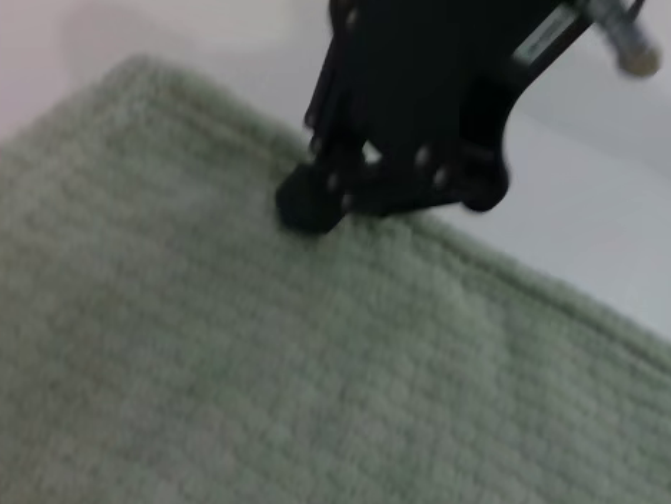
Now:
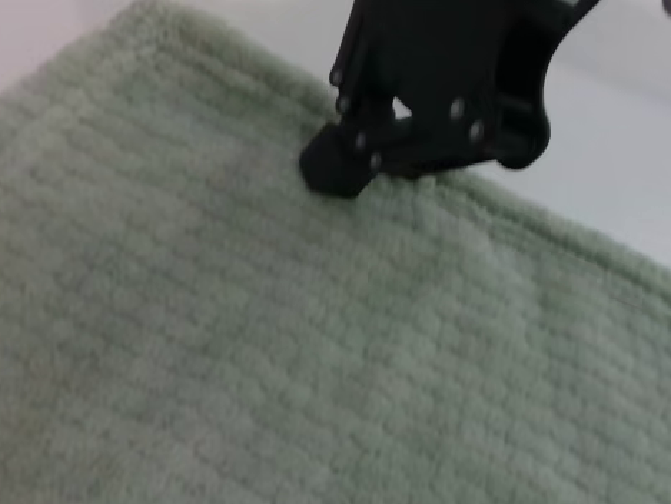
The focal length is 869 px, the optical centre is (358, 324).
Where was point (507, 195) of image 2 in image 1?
[478, 245]
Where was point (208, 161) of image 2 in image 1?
[196, 210]
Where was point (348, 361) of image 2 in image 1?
[326, 403]
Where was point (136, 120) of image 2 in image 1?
[129, 172]
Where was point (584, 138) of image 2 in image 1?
[553, 192]
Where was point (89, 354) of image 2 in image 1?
[79, 394]
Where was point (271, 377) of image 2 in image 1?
[252, 417]
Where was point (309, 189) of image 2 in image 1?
[289, 236]
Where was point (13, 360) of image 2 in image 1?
[7, 399]
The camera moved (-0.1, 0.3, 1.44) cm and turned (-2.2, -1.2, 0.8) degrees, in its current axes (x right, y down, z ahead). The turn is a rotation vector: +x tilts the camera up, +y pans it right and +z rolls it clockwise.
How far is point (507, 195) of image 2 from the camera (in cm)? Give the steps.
Match in image 1: (478, 245)
Lens distortion: small
With the camera's turn undone = (478, 245) rotated by (2.2, 1.2, -0.8) degrees = (496, 209)
Parallax in y = 209 - 195 = 14 px
Pixels from centre = 209 - 324 = -115 px
Depth = (focal length * move down - pixels from centre * move ahead) / parallax = (869 * 0.3 - (-115) * 1.44) / 14 = (260.7 - (-165.6)) / 14 = 426.3 / 14 = 30.4 cm
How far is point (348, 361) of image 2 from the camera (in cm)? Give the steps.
Match in image 1: (326, 403)
Lens distortion: small
With the camera's turn undone = (326, 403) rotated by (2.2, 1.2, -0.8) degrees = (345, 370)
Parallax in y = 370 - 361 = 9 px, too small to triangulate
Estimated depth: about 24.9 cm
